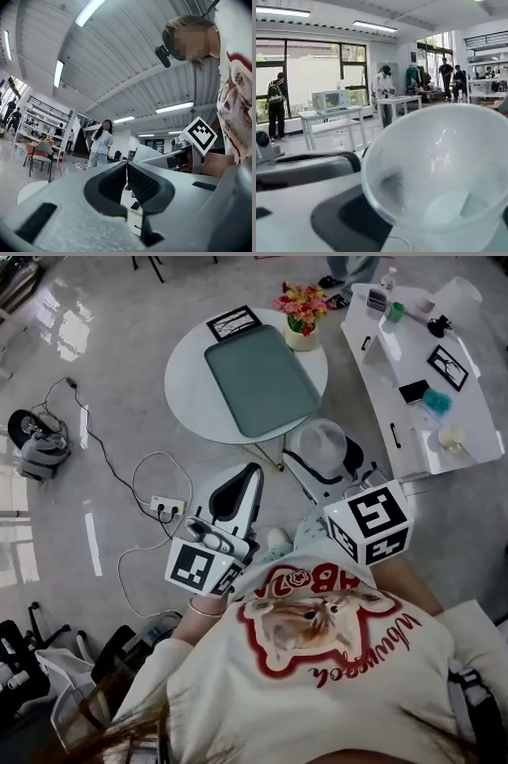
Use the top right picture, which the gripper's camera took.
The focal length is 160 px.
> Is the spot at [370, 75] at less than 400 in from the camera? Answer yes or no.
Yes.
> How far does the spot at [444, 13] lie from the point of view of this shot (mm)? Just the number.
3333
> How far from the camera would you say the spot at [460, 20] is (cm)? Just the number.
353.0
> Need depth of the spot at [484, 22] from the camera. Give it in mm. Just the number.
3021
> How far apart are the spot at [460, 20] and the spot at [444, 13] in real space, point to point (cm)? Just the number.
63.0
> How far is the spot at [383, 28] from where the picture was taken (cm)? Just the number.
375.4
